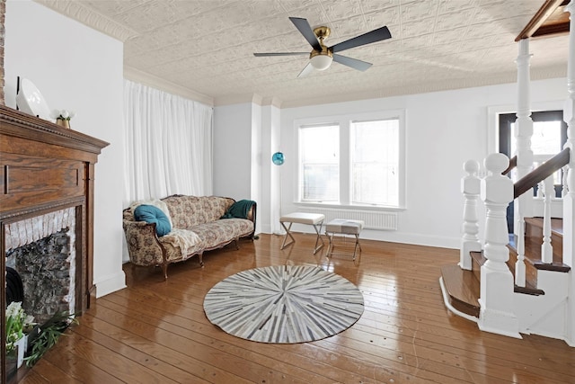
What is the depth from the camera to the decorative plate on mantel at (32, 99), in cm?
221.3
